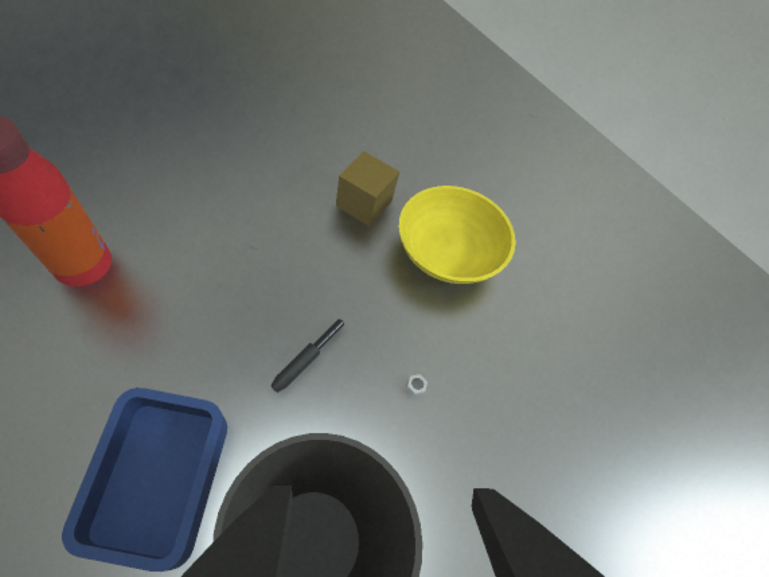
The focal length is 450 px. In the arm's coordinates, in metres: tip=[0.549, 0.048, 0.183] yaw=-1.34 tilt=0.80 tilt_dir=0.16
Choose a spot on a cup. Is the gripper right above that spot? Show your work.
Cup: at (336, 538)
Spot straight below the gripper: (329, 529)
Gap right in the picture ≈ 0.005 m
Gap up in the picture ≈ -0.005 m
Picture right, in the arm's axes = (cos(yaw), sin(yaw)) = (cos(-1.34), sin(-1.34)) = (0.229, -0.973)
Picture up, in the arm's axes = (-sin(yaw), cos(yaw)) = (0.973, 0.229)
Move = gap right × picture right + gap up × picture up = 0.005 × (0.229, -0.973) + (-0.005) × (0.973, 0.229) = (-0.004, -0.006) m
New position = tip + move = (0.549, 0.048) + (-0.004, -0.006) = (0.545, 0.042) m
Length of the move = √((-0.004)² + (-0.006)²) = 0.007 m
Lined up (within 0.02 m)? 0.007 < 0.02, so yes
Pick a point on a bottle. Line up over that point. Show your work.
Bottle: at (34, 201)
Spot straight below the gripper: (329, 529)
Gap right in the picture ≈ -0.181 m
Gap up in the picture ≈ 0.167 m
Picture right, in the arm's axes = (cos(yaw), sin(yaw)) = (cos(-1.34), sin(-1.34)) = (0.229, -0.973)
Picture up, in the arm's axes = (-sin(yaw), cos(yaw)) = (0.973, 0.229)
Move = gap right × picture right + gap up × picture up = -0.181 × (0.229, -0.973) + 0.167 × (0.973, 0.229) = (0.121, 0.214) m
New position = tip + move = (0.549, 0.048) + (0.121, 0.214) = (0.670, 0.262) m
Length of the move = √(0.121² + 0.214²) = 0.246 m
Lined up already (within 0.02 m)? 0.246 ≥ 0.02, so no
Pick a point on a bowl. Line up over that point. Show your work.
Bowl: at (456, 234)
Spot straight below the gripper: (329, 529)
Gap right in the picture ≈ 0.102 m
Gap up in the picture ≈ 0.229 m
Picture right, in the arm's axes = (cos(yaw), sin(yaw)) = (cos(-1.34), sin(-1.34)) = (0.229, -0.973)
Picture up, in the arm's axes = (-sin(yaw), cos(yaw)) = (0.973, 0.229)
Move = gap right × picture right + gap up × picture up = 0.102 × (0.229, -0.973) + 0.229 × (0.973, 0.229) = (0.246, -0.047) m
New position = tip + move = (0.549, 0.048) + (0.246, -0.047) = (0.795, 0.001) m
Length of the move = √(0.246² + (-0.047)²) = 0.250 m
Lined up already (within 0.02 m)? 0.250 ≥ 0.02, so no
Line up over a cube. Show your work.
Cube: at (366, 187)
Spot straight below the gripper: (329, 529)
Gap right in the picture ≈ 0.021 m
Gap up in the picture ≈ 0.244 m
Picture right, in the arm's axes = (cos(yaw), sin(yaw)) = (cos(-1.34), sin(-1.34)) = (0.229, -0.973)
Picture up, in the arm's axes = (-sin(yaw), cos(yaw)) = (0.973, 0.229)
Move = gap right × picture right + gap up × picture up = 0.021 × (0.229, -0.973) + 0.244 × (0.973, 0.229) = (0.242, 0.035) m
New position = tip + move = (0.549, 0.048) + (0.242, 0.035) = (0.791, 0.083) m
Length of the move = √(0.242² + 0.035²) = 0.245 m
Lined up already (within 0.02 m)? 0.245 ≥ 0.02, so no
